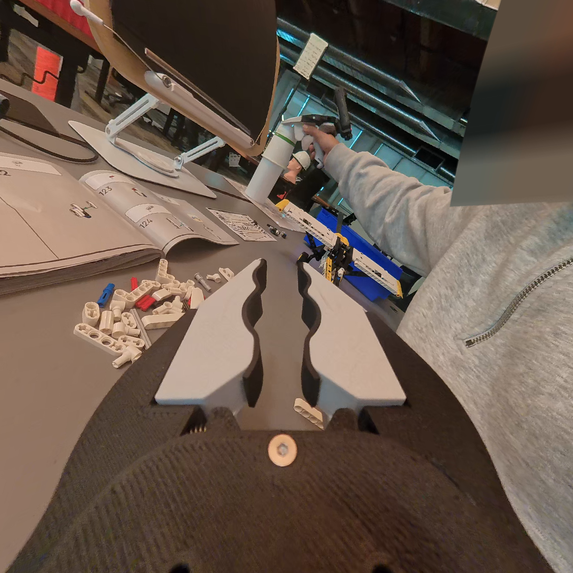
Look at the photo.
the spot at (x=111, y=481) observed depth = 1.9 inches
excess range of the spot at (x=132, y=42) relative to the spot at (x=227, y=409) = 8.4 inches
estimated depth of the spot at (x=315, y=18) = 170.9 inches
